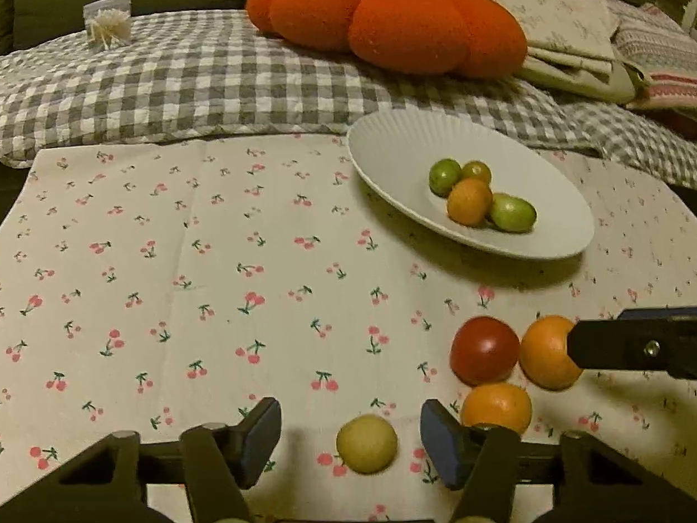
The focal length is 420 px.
If this photo were rotated a full 360 degrees, would the pale yellow fruit at column 367, row 444 end up to the right or left of the red tomato at column 485, row 351? left
On which side should I place a label so it sits over the red tomato at column 485, row 351, left or right? right
Cutting away the image from the top down, is the pale yellow fruit at column 367, row 444 gone before the red tomato at column 485, row 351? no
